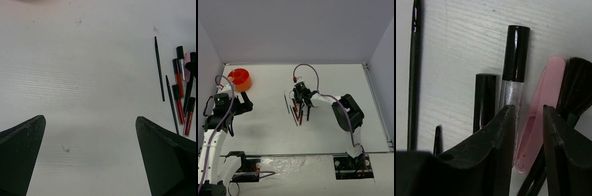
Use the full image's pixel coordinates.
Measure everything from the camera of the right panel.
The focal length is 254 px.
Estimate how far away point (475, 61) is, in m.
0.166
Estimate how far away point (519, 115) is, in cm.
16.3
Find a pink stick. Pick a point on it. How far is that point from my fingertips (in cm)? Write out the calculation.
Where the fingertips would meet: pixel (528, 110), depth ~ 14.9 cm
Pink stick: pixel (543, 96), depth ~ 16.2 cm
Ahead = object depth - fingertip depth = 16.2 - 14.9 = 1.3 cm
Right of the fingertips ~ 1.0 cm
Down from the fingertips ~ -0.8 cm
Distance = sqrt(ahead**2 + right**2 + down**2) = sqrt(1.3**2 + 1.0**2 + (-0.8)**2) = 1.8 cm
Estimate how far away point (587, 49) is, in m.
0.160
